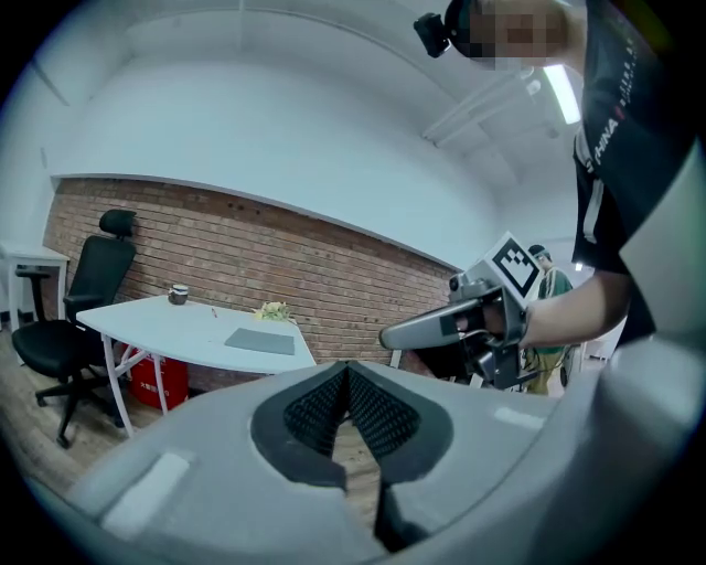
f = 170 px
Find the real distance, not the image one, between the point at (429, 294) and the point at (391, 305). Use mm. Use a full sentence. In the real scene, the point at (429, 294) and the point at (391, 305) are separated by 501 millimeters, point to point.
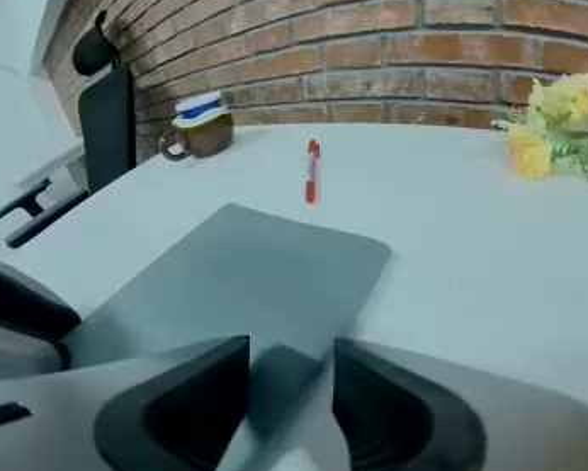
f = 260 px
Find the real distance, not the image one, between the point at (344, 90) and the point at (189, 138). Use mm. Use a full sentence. In the real scene, the point at (344, 90) and the point at (189, 138) are separated by 305 millimeters, point to point.
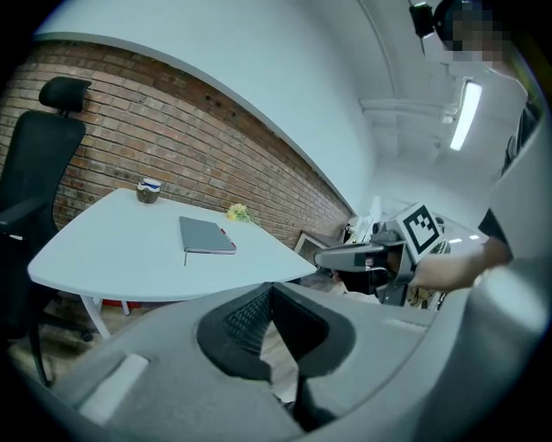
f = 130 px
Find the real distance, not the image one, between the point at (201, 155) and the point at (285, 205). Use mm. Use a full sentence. In the real scene, the point at (201, 155) and the point at (285, 205) are separated by 865 millimeters, point to point.
